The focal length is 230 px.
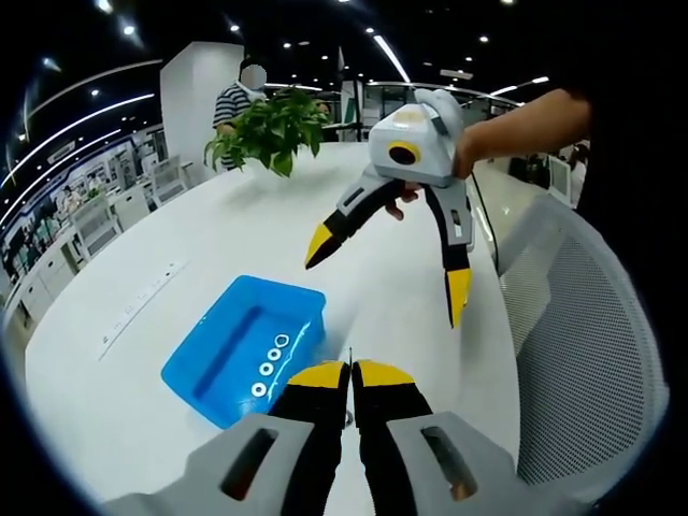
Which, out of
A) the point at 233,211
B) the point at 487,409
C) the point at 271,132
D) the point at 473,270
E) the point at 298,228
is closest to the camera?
the point at 487,409

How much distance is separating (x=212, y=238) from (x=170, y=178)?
8.327ft

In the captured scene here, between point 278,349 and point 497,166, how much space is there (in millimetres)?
5646

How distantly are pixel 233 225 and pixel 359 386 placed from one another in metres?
0.53

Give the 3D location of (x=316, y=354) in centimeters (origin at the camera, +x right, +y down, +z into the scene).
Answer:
(-3.6, 10.5, 23.6)

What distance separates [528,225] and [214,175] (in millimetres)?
3025

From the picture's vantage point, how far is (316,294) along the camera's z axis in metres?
0.24

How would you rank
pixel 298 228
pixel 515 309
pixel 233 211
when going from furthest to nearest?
pixel 233 211 > pixel 298 228 > pixel 515 309

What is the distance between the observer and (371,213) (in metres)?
0.24

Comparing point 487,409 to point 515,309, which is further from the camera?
point 515,309

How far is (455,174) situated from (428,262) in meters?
0.18

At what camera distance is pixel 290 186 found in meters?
0.73

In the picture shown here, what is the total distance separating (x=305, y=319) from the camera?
0.873 feet

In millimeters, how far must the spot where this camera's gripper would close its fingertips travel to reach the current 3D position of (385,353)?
132

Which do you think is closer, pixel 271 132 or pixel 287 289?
pixel 287 289

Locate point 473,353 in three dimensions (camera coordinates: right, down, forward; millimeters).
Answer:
(145, 109, 220)

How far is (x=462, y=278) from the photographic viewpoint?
18.0 cm

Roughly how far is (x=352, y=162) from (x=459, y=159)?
0.87 metres

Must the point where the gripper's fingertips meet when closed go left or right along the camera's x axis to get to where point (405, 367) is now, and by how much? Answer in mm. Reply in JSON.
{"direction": "right", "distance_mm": 57}

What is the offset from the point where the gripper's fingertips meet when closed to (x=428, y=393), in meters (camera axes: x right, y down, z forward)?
(0.076, 0.076, 0.073)

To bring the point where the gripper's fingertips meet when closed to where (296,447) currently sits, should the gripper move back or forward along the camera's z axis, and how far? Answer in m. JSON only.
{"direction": "back", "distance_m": 0.072}

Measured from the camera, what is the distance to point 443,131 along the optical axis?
0.518 feet

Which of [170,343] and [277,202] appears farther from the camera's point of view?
[277,202]

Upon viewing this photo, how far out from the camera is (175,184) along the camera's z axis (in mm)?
2001

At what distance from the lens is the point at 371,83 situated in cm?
437.6

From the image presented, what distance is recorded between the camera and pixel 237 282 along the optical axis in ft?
0.85

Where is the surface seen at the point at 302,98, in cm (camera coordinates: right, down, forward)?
(-14.3, -50.1, 56.6)
